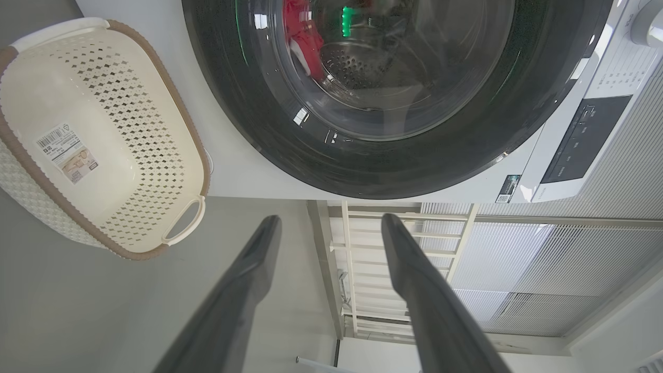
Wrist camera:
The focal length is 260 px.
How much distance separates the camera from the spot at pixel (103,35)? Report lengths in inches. 12.7
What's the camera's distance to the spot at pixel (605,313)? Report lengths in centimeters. 208.0
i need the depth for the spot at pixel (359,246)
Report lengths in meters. 2.064
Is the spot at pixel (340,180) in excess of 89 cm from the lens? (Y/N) N
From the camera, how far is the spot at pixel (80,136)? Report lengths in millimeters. 393
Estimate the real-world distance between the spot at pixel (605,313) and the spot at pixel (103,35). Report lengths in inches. 138.1
